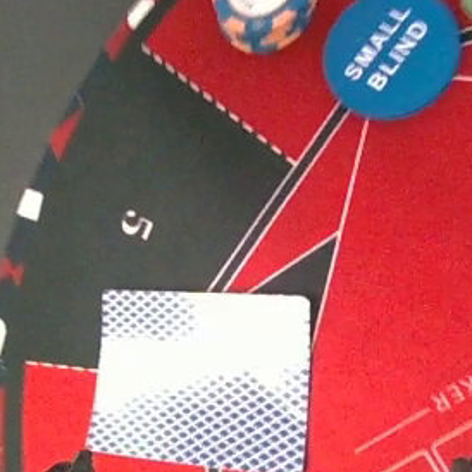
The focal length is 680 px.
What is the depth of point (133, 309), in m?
0.262
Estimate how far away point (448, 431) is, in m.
0.215
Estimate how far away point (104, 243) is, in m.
0.273
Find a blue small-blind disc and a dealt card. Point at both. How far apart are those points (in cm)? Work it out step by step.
Blue small-blind disc: pixel (393, 50), depth ≈ 23.7 cm
Dealt card: pixel (202, 383), depth ≈ 24.8 cm
Difference in the image plane ≈ 13.7 cm
Depth difference = 24.8 - 23.7 = 1.1 cm
Straight-line distance = √(difference in the image plane² + depth difference²) = √(13.7² + 1.1²) = 13.7 cm
